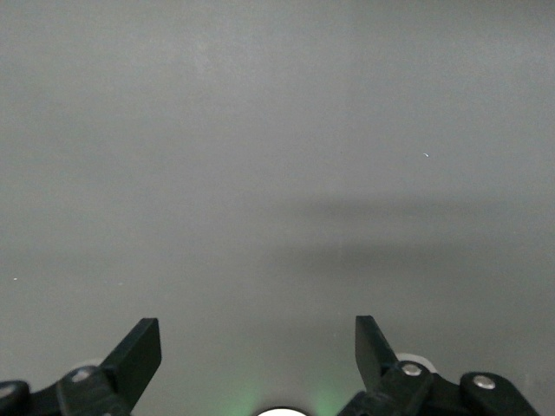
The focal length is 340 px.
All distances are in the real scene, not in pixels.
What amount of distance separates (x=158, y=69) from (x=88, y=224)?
10.97 inches

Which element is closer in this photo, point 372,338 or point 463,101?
point 372,338

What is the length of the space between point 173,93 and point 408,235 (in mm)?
427

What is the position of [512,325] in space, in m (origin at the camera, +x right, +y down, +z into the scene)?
(0.414, 0.202, 0.592)

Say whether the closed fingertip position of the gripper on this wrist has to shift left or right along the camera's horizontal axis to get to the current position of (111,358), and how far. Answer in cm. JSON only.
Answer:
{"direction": "left", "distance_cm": 5.0}

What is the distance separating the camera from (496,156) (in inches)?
20.07

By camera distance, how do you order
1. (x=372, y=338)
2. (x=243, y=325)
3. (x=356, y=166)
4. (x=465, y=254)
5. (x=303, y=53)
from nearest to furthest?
(x=372, y=338)
(x=303, y=53)
(x=356, y=166)
(x=465, y=254)
(x=243, y=325)

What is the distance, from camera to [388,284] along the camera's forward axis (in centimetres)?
57.5

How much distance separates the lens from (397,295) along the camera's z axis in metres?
0.581

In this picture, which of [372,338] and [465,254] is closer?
[372,338]

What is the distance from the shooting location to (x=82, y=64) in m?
0.485

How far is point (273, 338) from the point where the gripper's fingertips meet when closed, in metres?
0.479

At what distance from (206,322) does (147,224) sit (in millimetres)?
205

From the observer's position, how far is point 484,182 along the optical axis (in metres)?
0.522

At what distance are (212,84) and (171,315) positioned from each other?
40.2 centimetres

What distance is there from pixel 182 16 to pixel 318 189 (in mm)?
315

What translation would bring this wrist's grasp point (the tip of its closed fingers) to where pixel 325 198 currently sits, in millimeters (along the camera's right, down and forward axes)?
(82, -83, 370)

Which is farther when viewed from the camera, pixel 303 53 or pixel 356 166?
pixel 356 166

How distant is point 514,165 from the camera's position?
0.514m

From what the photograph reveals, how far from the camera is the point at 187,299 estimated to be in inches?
23.33

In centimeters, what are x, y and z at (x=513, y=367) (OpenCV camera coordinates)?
(43.3, 29.0, 61.7)

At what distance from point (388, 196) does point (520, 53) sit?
0.267m

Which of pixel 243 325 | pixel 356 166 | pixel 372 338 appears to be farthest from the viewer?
pixel 243 325

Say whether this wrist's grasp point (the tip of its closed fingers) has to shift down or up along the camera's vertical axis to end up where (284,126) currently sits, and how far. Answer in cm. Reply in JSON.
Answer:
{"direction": "up", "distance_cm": 19.1}

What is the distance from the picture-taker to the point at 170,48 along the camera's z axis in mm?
476

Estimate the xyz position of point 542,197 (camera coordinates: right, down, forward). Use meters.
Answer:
(0.414, -0.023, 0.526)

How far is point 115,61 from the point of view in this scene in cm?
48.3
